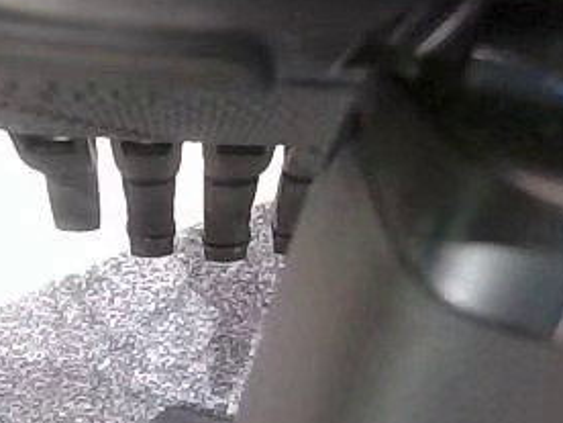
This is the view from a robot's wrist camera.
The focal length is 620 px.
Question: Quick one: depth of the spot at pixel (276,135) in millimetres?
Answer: about 89 mm

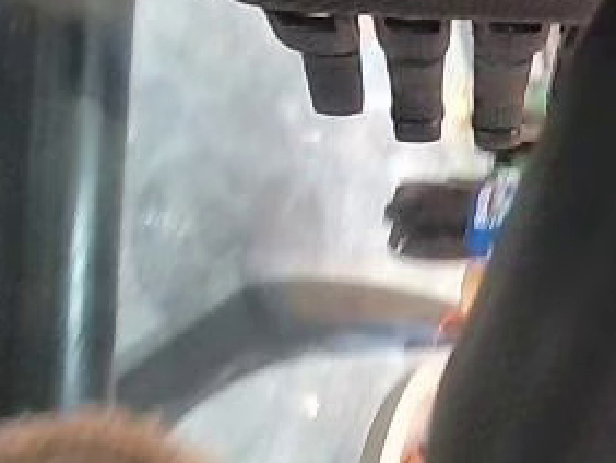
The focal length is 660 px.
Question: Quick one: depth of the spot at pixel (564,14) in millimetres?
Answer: about 77 mm

